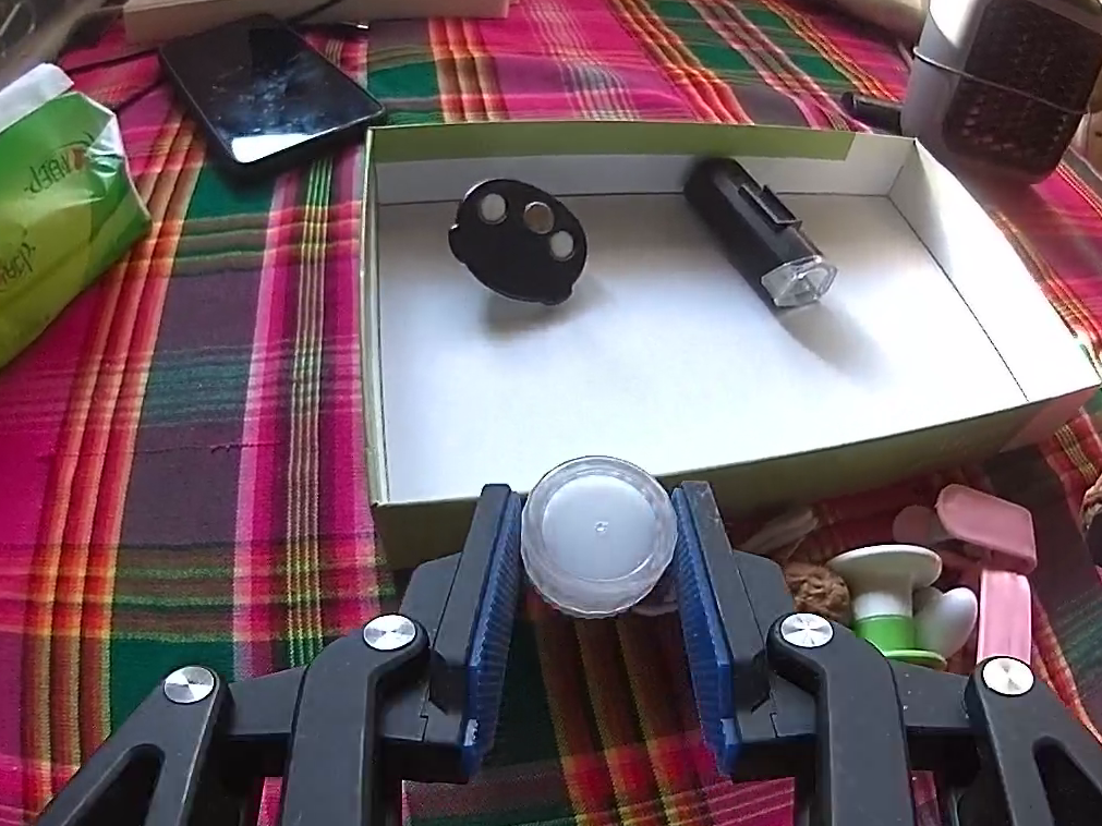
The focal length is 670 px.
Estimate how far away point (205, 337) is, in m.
0.196
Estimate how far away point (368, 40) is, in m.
0.342
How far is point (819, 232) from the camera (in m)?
0.274
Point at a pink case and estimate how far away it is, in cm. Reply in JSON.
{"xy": [993, 551], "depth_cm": 16.1}
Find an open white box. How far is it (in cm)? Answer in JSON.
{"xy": [704, 377], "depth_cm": 21.4}
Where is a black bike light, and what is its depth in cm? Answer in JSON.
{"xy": [759, 235], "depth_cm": 23.8}
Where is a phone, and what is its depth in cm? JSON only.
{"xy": [268, 99], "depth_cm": 27.5}
